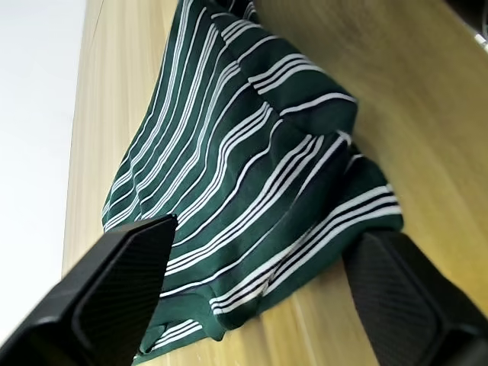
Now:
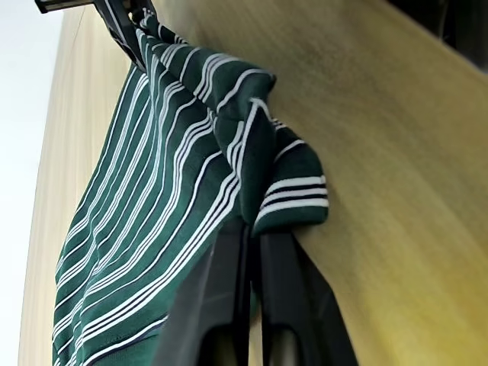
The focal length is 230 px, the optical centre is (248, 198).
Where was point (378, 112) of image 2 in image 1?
[405, 92]
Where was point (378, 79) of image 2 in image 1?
[410, 61]
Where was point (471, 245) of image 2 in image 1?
[464, 214]
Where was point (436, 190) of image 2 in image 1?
[444, 166]
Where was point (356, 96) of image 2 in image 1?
[387, 75]
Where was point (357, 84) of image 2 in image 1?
[390, 63]
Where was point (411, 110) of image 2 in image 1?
[435, 93]
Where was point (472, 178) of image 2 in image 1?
[476, 158]
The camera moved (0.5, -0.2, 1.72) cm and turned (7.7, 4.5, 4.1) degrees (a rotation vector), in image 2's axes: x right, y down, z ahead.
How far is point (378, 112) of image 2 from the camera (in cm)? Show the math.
Match in image 1: (405, 92)
Lens distortion: small
Corrected for the turn = (405, 92) rotated by (-7.7, -4.5, -4.1) degrees = (367, 122)
Shift in x = 367 − 378 = -11 px
Pixels from centre = 367 − 248 = 119 px
Depth = (focal length × move right − pixels from centre × move ahead) / shift = (230 × 0.5 − 119 × 1.72) / (-11) = (115 − 204.68) / (-11) = -89.68 / (-11) = 8.2 cm
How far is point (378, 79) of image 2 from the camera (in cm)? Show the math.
Match in image 1: (410, 61)
Lens distortion: small
Corrected for the turn = (410, 61) rotated by (-7.7, -4.5, -4.1) degrees = (367, 96)
Shift in y = 96 − 79 = 17 px
Pixels from centre = 96 − 198 = -102 px
Depth = (focal length × move down − pixels from centre × move ahead) / shift = (230 × (-0.2) − (-102) × 1.72) / 17 = (-46 − (-175.44)) / 17 = 129.44 / 17 = 7.6 cm
